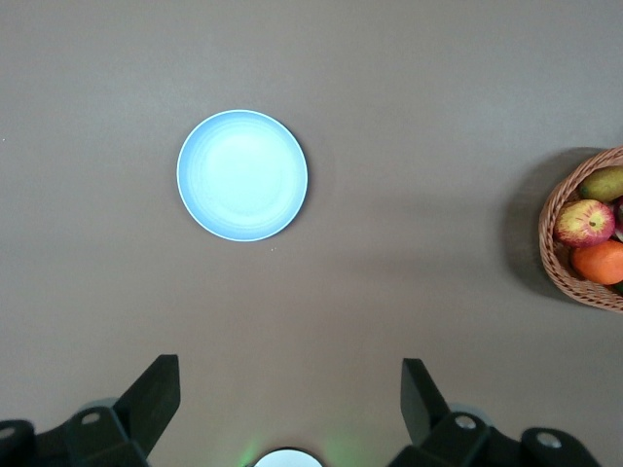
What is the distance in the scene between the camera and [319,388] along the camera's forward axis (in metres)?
0.682

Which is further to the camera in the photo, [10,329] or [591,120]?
[10,329]

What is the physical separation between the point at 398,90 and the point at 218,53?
275 mm

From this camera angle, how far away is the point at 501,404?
0.682 meters

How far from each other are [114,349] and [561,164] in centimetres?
81.5

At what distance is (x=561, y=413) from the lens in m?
0.684

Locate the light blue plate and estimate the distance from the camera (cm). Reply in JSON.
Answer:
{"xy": [242, 175], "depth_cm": 59.1}

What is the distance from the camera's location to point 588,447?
697 mm

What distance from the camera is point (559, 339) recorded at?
2.142ft

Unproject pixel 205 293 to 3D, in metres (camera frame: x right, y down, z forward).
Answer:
(-0.186, 0.095, 0.644)

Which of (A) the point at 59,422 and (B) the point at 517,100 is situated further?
(A) the point at 59,422

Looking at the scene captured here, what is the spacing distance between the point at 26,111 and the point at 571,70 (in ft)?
2.732

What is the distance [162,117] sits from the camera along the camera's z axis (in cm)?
58.0

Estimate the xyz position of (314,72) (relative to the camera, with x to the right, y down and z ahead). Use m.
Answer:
(0.000, -0.247, 0.562)

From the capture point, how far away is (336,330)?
2.149ft

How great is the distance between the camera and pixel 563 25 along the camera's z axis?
0.544 metres

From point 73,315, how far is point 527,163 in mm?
802

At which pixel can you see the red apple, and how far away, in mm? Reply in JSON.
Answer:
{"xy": [584, 222], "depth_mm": 528}

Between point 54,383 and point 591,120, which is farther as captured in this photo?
point 54,383
